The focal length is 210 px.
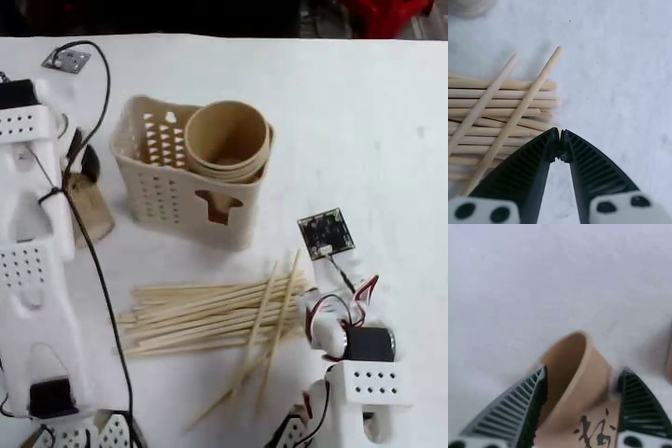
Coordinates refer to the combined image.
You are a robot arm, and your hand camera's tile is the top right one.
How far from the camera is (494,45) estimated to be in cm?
16.3

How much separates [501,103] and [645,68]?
121mm

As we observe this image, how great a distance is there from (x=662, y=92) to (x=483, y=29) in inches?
6.05

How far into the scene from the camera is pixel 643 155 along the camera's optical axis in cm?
17.5

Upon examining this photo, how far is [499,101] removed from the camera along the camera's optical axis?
0.511 ft

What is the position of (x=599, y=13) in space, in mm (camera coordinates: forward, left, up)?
(174, -33, 81)

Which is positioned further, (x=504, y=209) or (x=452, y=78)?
(x=452, y=78)

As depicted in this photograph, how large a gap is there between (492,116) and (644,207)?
0.384ft

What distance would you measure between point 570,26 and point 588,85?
4.9 centimetres

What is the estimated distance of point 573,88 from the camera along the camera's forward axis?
0.17 metres

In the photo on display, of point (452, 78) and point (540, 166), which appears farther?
point (452, 78)

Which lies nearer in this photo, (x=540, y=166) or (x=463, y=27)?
(x=540, y=166)

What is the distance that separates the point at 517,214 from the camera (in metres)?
0.07

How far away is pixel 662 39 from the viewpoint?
18.0 centimetres

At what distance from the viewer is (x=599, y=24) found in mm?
174

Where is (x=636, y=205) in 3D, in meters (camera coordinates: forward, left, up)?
(0.076, -0.027, -0.033)

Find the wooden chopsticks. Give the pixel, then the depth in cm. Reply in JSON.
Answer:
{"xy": [491, 114], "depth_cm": 15.5}

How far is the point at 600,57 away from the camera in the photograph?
0.17 m
